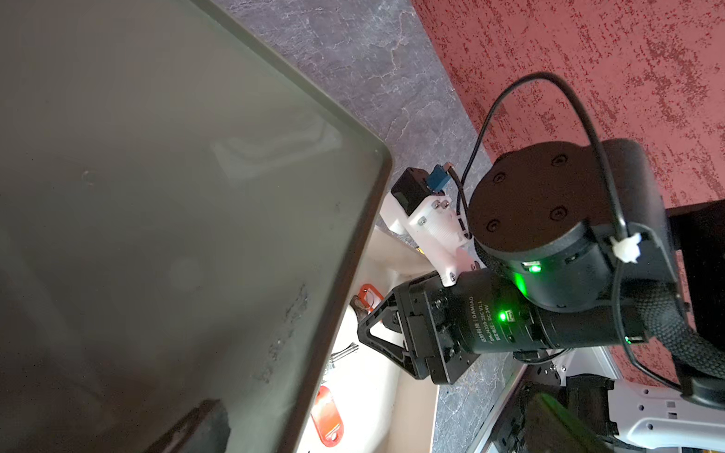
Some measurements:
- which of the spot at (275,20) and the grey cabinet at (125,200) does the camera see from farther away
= spot at (275,20)
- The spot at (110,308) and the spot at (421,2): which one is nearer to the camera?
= spot at (110,308)
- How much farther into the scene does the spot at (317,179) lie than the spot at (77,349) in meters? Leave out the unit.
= 0.062
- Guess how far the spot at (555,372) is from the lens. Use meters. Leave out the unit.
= 0.550
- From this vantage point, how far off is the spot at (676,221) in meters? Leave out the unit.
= 0.163
